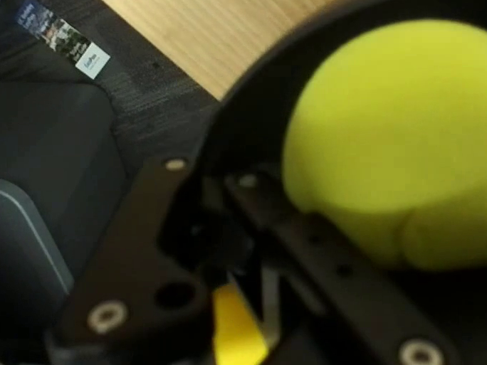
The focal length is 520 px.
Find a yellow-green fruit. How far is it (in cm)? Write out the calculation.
Pixel: (431, 146)
Edges: (428, 20), (428, 269)
Size in pixels = 269 - 20 = 249 px
Actual size ≈ 5.2 cm
Depth = focal length * actual size / size in pixels = 520 * 5.2 / 249 = 10.9 cm
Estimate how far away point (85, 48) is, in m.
1.061
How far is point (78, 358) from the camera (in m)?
0.076
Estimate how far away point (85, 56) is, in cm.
107.0
